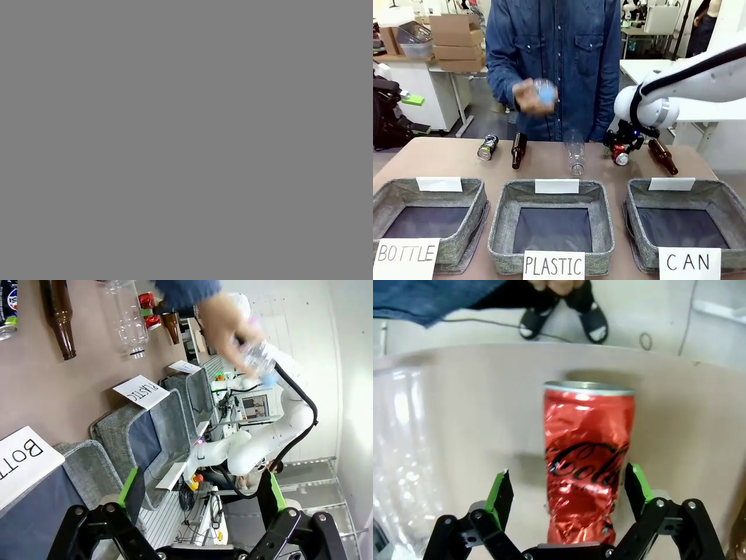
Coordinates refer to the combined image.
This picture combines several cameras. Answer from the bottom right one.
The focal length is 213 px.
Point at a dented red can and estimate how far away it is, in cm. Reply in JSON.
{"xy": [587, 438], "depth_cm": 10.4}
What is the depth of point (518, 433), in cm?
16.1
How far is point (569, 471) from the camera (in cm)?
11.0
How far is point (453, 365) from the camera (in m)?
0.160
